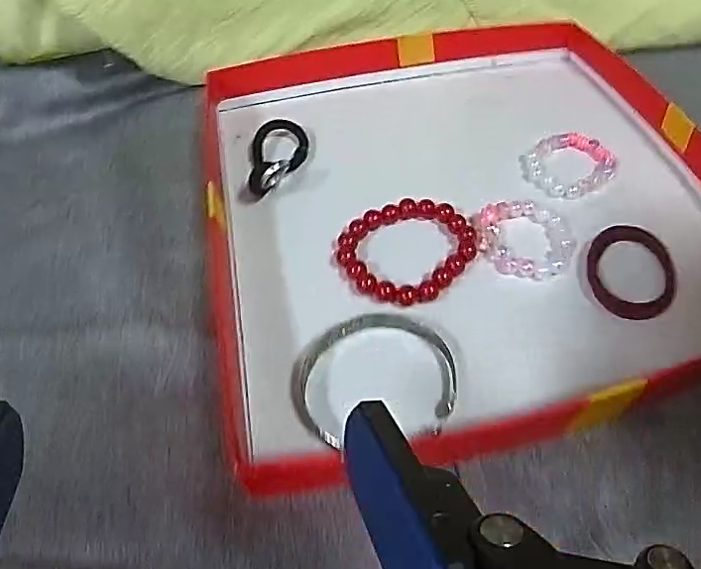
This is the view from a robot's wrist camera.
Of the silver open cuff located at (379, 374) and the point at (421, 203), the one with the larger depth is the point at (421, 203).
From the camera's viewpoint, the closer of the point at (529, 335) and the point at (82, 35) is the point at (529, 335).
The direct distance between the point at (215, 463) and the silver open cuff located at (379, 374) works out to 7 centimeters.
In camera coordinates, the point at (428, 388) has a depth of 23 centimeters.
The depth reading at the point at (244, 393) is 23 centimeters.
